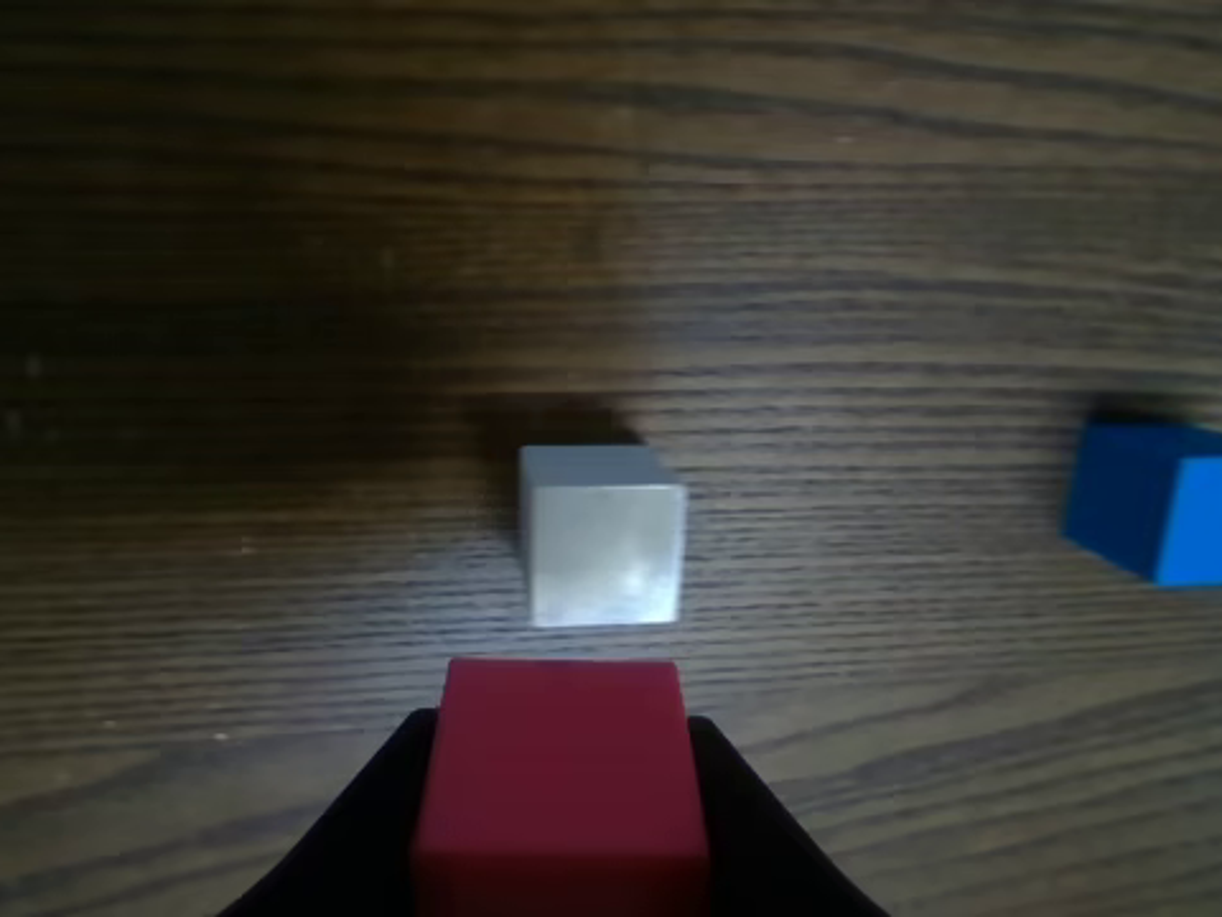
Operator: If I'm looking through this camera, how far away is the white cube located at (599, 538)?
Robot: 14.1 centimetres
Operator: Grasp planning: width of the white cube located at (599, 538)?
Robot: 2.8 centimetres
Operator: Estimate, in the real 3D scene, the distance from the white cube located at (599, 538) to the blue cube located at (1179, 500).
Robot: 10.9 centimetres
Operator: Find the distance between the blue cube located at (1179, 500) and the camera.
Robot: 15.2 centimetres
Operator: Let me know the depth of the red cube located at (556, 762).
Robot: 8.0 centimetres
